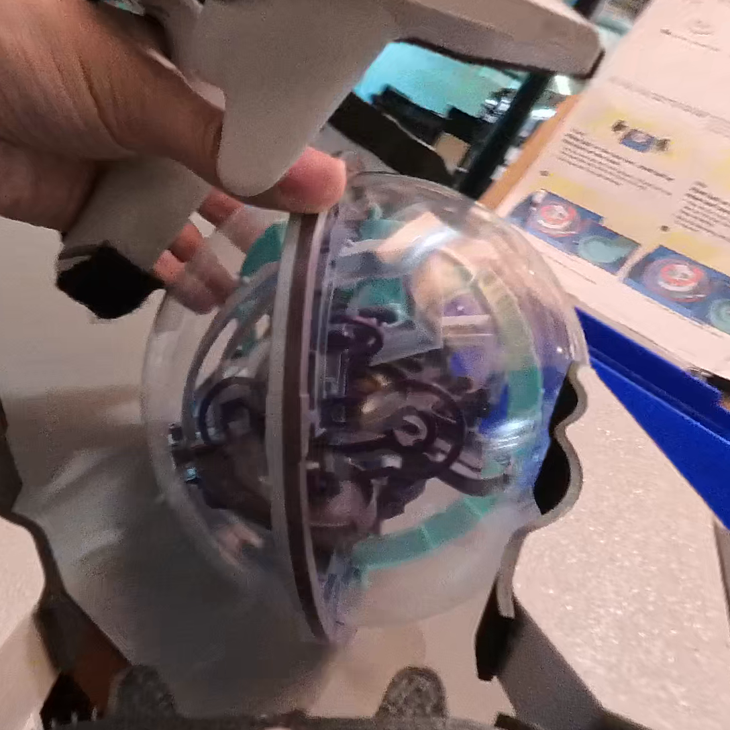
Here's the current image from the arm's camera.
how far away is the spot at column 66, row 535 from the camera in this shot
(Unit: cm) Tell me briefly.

It's about 17.8 centimeters away.

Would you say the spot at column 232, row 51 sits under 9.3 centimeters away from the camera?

no

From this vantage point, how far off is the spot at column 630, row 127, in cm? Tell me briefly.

Around 63.4 centimeters.

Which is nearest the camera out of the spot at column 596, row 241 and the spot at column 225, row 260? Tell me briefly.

The spot at column 225, row 260, by the look of it.

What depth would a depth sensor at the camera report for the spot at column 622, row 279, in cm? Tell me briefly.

It's about 59.5 centimeters away.

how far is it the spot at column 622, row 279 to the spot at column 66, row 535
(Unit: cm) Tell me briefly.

About 56.7 centimeters apart.

